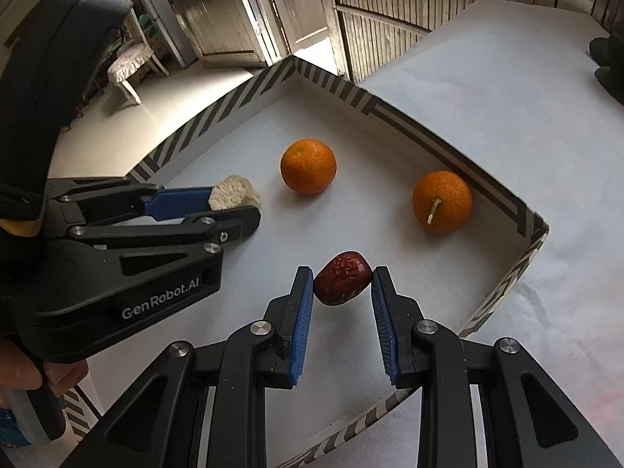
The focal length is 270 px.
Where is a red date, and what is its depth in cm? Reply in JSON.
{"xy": [346, 274], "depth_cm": 11.4}
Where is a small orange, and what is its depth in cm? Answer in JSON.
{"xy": [308, 164], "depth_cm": 15.3}
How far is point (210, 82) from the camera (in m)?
1.792
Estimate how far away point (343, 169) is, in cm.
17.8
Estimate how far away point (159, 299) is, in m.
0.068
